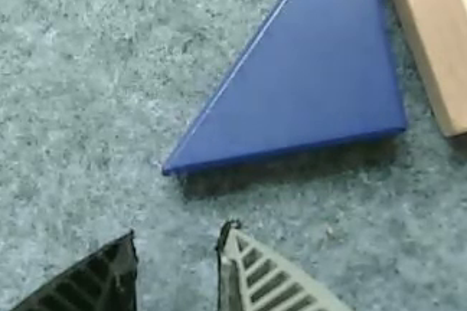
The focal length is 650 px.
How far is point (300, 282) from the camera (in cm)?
9.9
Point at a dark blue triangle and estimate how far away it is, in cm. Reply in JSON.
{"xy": [309, 72], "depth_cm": 12.6}
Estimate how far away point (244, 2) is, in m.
0.138
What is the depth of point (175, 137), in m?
0.138
